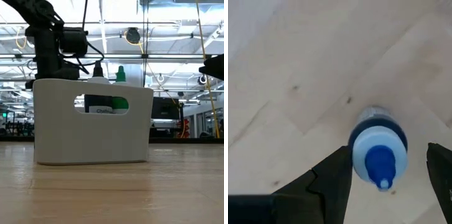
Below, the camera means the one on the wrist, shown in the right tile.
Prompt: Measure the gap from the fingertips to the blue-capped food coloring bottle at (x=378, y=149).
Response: 0.9 cm.

